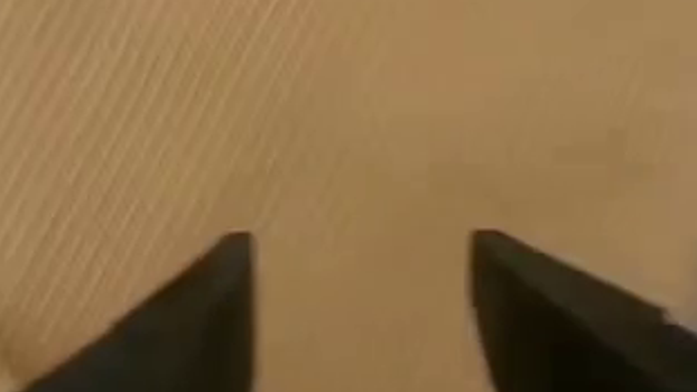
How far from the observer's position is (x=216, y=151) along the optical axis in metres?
0.149

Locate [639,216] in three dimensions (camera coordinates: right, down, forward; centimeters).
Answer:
(6.1, 0.4, 16.0)

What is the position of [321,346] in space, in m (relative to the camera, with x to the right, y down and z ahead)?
(-0.006, 0.030, 0.149)

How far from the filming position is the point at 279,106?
0.151 m

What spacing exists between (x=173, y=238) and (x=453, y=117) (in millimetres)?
64

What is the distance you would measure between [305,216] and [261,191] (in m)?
0.011

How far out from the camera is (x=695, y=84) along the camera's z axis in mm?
163

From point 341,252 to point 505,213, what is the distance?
3.5cm

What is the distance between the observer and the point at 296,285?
0.149m

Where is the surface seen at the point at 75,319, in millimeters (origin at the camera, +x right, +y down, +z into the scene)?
(-55, 25, 143)

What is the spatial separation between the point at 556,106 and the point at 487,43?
2.0 cm

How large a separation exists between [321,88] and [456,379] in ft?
0.216

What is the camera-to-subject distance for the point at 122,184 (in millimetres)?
146

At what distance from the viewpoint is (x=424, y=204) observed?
0.154 m

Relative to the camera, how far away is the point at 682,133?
162mm

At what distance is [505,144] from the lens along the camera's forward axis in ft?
0.515

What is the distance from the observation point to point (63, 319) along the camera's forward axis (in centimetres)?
14.3
